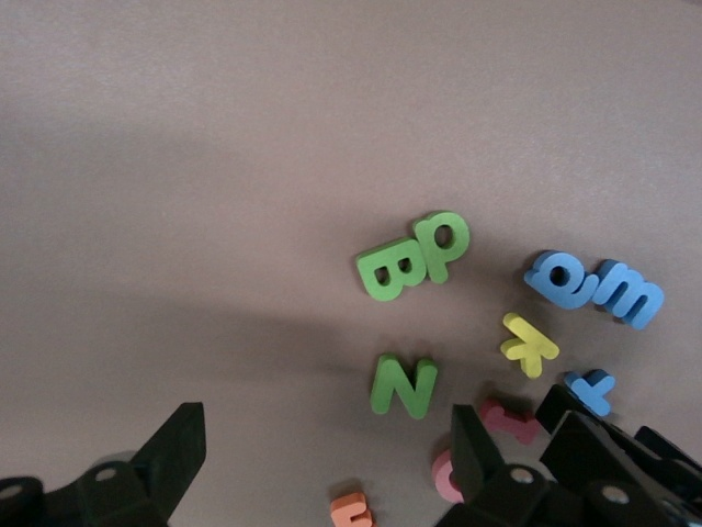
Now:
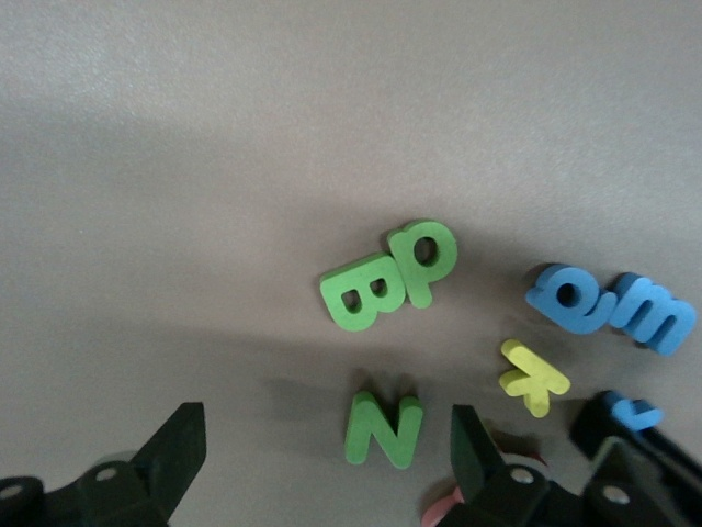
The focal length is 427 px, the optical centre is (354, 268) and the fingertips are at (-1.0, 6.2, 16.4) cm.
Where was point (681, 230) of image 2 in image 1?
[653, 225]
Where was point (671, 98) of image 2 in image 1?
[646, 117]
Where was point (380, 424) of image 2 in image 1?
[401, 380]
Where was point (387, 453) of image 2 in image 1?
[406, 406]
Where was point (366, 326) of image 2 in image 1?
[393, 297]
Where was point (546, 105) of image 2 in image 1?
[544, 120]
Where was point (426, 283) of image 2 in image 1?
[443, 263]
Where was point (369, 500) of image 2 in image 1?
[388, 447]
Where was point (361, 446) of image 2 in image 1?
[385, 399]
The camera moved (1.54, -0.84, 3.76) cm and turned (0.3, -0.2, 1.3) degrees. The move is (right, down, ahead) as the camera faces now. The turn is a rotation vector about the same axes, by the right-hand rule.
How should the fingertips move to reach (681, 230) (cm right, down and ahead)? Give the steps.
Same point in image 1: (653, 225)
Lens distortion: small
With the camera's turn undone = (653, 225) rotated by (-0.3, 0.2, -1.3) degrees = (654, 220)
Shift in x = 654 - 681 = -27 px
Pixels from centre = 654 - 354 = 300 px
Depth = (focal length * move right - pixels from centre * move ahead) / shift = (427 * 1.54 - 300 * 3.76) / (-27) = (657.58 - 1128) / (-27) = -470.42 / (-27) = 17.4 cm
Right of the camera ≈ 13.5 cm
Down from the camera ≈ -1.6 cm
From the fingertips = (right, down, depth) - fingertips = (13.5, -1.6, 17.4) - (-1.0, 6.2, 16.4) = (14.5, -7.8, 1.0) cm
Between the fingers? no
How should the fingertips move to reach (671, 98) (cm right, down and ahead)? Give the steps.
Same point in image 1: (646, 117)
Lens distortion: small
With the camera's turn undone = (646, 117) rotated by (-0.3, 0.2, -1.3) degrees = (644, 113)
Shift in x = 644 - 671 = -27 px
Pixels from centre = 644 - 354 = 290 px
Depth = (focal length * move right - pixels from centre * move ahead) / shift = (427 * 1.54 - 290 * 3.76) / (-27) = (657.58 - 1090.4) / (-27) = -432.82 / (-27) = 16.0 cm
Right of the camera = (x - centre x) * depth / focal length = (671 - 354) * 16.0 / 427 = 11.9 cm
Down from the camera = (y - centre y) * depth / focal length = (98 - 268) * 16.0 / 427 = -6.4 cm
From the fingertips = (right, down, depth) - fingertips = (11.9, -6.4, 16.0) - (-1.0, 6.2, 16.4) = (12.9, -12.6, -0.4) cm
Between the fingers? no
